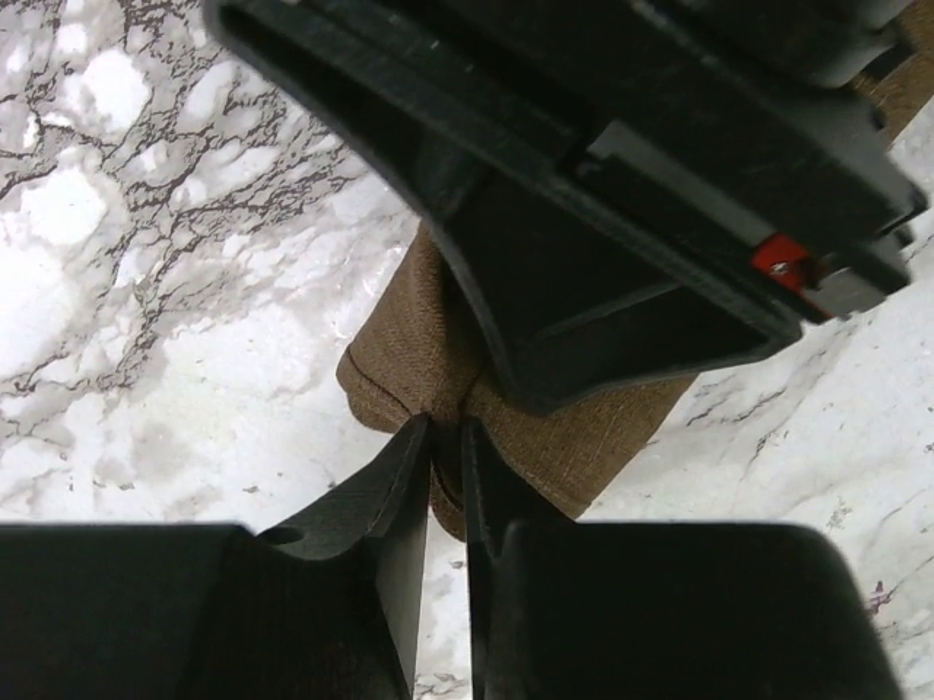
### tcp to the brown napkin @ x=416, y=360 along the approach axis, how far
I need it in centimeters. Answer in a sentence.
Along the gripper's pointing direction, the brown napkin @ x=416, y=360 lies ahead of the fingertips by 1.1 cm.

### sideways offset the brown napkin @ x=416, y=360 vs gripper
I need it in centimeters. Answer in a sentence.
The horizontal offset in the image from the tool tip to the brown napkin @ x=416, y=360 is 0.7 cm to the left.

